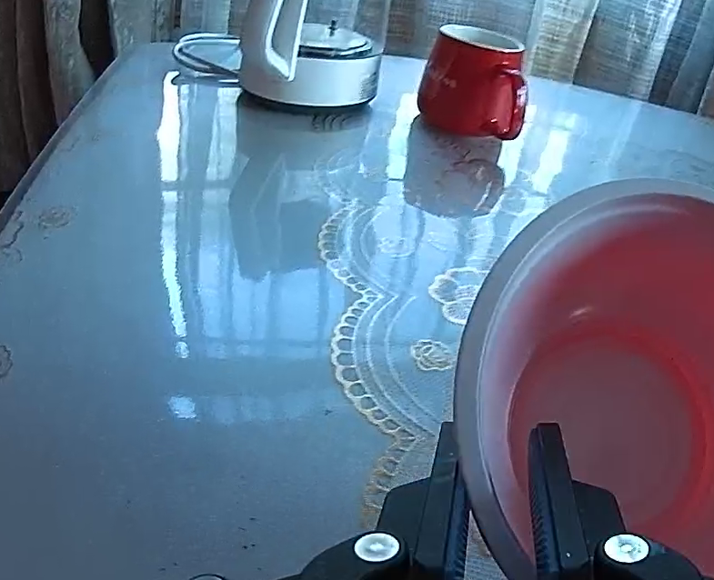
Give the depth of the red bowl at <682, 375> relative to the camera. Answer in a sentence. Judging by eye, the red bowl at <682, 375> is 14.7 cm from the camera.
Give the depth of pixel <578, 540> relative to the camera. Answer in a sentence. Judging by eye, pixel <578, 540> is 7.3 cm from the camera.
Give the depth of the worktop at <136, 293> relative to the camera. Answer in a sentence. Judging by eye, the worktop at <136, 293> is 26.8 cm from the camera.
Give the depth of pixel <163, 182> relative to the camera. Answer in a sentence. Judging by eye, pixel <163, 182> is 35.3 cm from the camera.
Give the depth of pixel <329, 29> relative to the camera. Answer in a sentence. Judging by eye, pixel <329, 29> is 49.7 cm from the camera.
